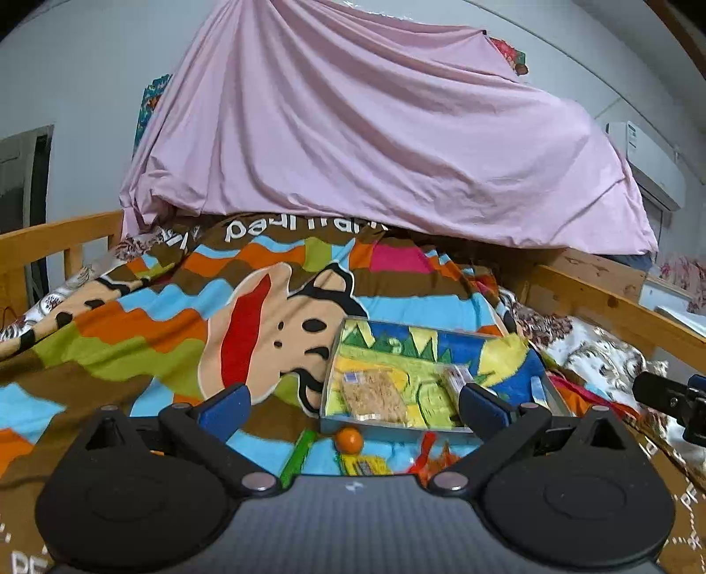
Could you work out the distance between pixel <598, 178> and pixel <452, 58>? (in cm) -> Roughly 67.0 centimetres.
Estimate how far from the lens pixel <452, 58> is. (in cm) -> Roughly 89.9 centimetres.
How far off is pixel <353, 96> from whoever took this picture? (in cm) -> 73.3 centimetres.
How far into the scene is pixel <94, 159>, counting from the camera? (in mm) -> 828 millimetres from the camera.
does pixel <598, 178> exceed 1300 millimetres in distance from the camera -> No
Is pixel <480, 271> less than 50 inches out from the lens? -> Yes
